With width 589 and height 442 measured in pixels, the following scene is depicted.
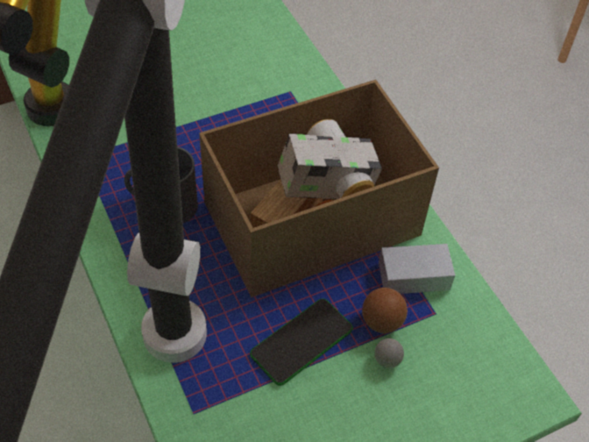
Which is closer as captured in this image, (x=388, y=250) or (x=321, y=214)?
(x=321, y=214)

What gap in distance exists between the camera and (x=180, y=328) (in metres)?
1.22

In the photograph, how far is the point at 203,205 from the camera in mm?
1429

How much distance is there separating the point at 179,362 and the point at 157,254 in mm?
246

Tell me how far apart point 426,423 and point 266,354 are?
247 mm

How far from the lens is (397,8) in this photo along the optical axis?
9.369 ft

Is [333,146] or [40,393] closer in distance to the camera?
[333,146]

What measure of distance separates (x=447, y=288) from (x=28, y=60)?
77.3 centimetres

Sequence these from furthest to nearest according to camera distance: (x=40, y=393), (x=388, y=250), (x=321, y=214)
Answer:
1. (x=40, y=393)
2. (x=388, y=250)
3. (x=321, y=214)

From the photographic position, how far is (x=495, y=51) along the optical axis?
274.7 centimetres

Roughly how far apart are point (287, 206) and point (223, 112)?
0.31m

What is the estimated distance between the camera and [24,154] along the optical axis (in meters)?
2.42

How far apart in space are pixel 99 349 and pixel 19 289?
4.686ft

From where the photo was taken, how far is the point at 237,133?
4.357ft

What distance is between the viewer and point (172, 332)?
1.22 metres

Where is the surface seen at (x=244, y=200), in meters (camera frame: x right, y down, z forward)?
(-0.084, -0.034, 1.435)

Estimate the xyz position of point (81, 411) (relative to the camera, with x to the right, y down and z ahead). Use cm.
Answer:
(-48.6, 43.4, 196.8)

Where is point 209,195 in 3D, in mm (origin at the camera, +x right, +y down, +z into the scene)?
(-136, -41, 1377)

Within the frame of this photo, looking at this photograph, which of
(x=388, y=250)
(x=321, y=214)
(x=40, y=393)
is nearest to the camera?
(x=321, y=214)

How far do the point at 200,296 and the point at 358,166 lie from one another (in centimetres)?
31.4

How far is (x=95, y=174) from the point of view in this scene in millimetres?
731

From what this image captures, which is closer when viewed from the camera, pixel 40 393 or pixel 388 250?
pixel 388 250

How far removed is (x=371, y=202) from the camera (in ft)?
4.15
